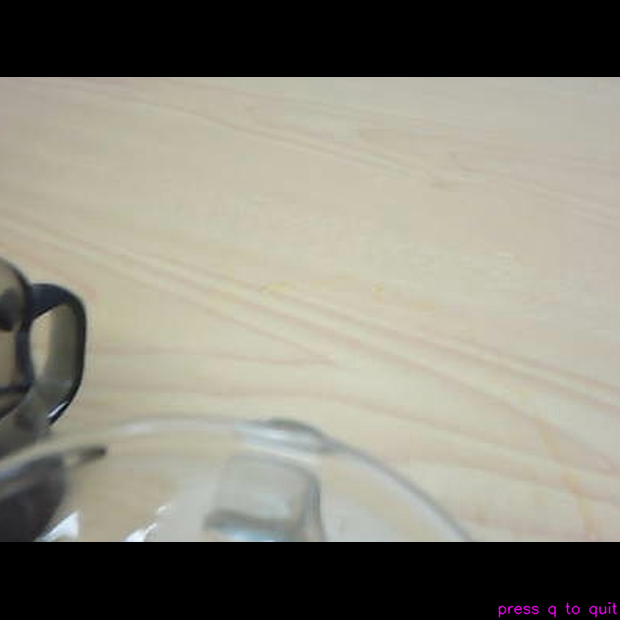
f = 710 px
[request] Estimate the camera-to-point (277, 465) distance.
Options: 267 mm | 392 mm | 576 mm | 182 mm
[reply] 182 mm
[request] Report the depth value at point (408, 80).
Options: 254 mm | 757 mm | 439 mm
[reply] 439 mm
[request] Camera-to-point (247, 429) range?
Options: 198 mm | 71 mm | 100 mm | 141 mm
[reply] 198 mm
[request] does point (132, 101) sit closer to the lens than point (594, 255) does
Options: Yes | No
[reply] No
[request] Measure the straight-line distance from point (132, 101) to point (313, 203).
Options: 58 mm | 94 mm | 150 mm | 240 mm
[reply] 150 mm
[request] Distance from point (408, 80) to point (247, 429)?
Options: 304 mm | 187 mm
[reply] 304 mm
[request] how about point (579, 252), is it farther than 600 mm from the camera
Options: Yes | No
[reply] No
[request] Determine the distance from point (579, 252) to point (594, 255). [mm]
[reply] 5 mm
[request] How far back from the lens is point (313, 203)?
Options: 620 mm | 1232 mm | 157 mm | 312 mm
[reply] 312 mm
